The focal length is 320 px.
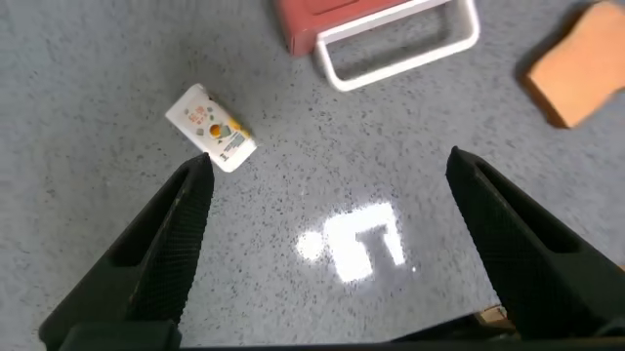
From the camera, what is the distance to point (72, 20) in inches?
12.24

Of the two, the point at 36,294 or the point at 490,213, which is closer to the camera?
the point at 490,213

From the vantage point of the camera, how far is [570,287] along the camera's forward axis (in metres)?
0.07

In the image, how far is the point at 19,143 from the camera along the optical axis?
320 mm

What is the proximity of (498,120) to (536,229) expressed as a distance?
12.38 inches

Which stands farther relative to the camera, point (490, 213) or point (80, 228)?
point (80, 228)

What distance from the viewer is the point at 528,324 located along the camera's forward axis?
78mm

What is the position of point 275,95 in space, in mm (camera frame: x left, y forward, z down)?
(32, 330, -83)

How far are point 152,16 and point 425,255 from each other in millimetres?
389

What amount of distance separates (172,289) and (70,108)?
1.075 feet

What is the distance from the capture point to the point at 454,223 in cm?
35.9

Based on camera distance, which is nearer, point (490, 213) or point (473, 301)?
point (490, 213)

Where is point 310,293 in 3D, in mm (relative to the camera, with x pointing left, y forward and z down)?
(-4, 358, 136)

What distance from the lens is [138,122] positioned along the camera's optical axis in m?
0.33

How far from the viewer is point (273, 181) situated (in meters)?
0.34

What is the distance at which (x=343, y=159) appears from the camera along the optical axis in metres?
0.34

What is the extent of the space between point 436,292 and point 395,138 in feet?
0.62
